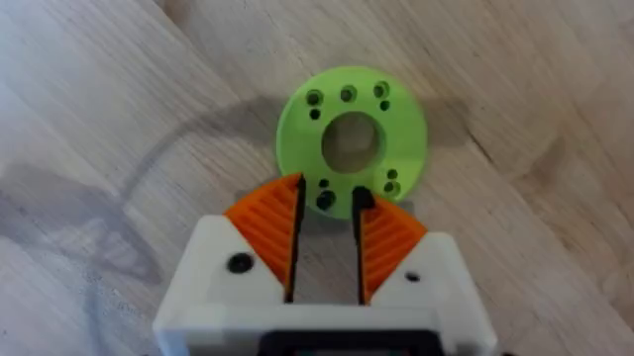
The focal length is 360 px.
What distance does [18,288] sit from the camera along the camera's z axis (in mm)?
215

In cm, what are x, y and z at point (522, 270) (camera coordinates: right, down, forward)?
(13.7, 6.7, 24.8)

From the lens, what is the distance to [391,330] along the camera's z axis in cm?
10.5

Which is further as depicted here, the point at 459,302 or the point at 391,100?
the point at 391,100

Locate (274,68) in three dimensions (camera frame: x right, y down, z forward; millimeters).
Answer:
(-28, -62, 215)

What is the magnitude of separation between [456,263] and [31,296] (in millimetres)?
241

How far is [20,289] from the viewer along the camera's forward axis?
0.706 feet

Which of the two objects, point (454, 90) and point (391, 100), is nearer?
point (391, 100)

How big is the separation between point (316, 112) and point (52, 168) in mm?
155

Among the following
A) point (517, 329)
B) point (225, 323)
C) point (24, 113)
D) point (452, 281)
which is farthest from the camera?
point (517, 329)

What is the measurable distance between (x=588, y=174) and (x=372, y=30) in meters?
0.175

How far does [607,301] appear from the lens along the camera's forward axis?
0.846ft

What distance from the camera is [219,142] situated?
0.217 metres

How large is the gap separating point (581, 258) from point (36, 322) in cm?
35.5

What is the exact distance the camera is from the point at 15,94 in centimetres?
20.2

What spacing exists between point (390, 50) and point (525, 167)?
118 mm

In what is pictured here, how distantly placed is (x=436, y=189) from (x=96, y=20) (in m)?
0.224

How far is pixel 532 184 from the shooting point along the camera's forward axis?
24.1 cm

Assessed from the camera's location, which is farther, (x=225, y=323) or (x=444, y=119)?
(x=444, y=119)

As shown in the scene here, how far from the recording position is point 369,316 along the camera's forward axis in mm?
109

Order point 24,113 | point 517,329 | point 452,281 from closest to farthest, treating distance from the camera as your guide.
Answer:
1. point 452,281
2. point 24,113
3. point 517,329

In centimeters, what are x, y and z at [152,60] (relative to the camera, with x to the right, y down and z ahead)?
(-9.7, -6.4, 20.7)

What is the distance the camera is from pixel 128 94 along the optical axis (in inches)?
8.19
